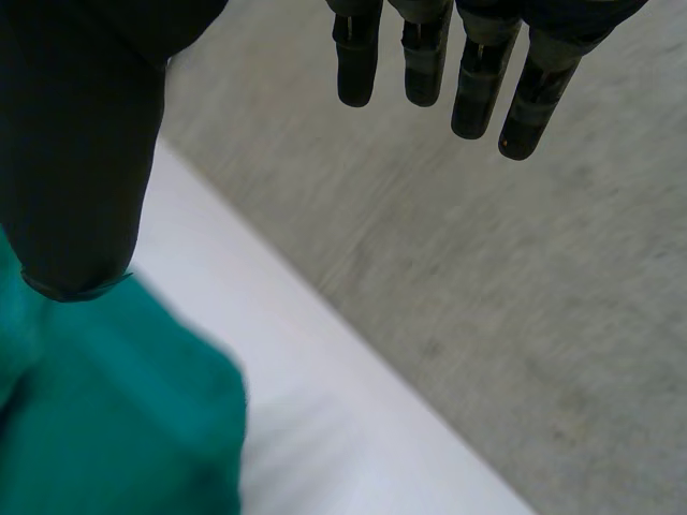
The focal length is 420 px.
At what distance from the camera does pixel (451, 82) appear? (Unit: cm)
About 63.4 cm from the camera.
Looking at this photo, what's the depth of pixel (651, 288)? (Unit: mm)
Its depth is about 527 mm.
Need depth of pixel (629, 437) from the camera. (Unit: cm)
About 53.8 cm from the camera.
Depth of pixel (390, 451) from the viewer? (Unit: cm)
The depth is 49.4 cm.
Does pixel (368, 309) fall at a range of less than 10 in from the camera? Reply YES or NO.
NO.
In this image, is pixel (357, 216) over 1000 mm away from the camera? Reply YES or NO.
NO.
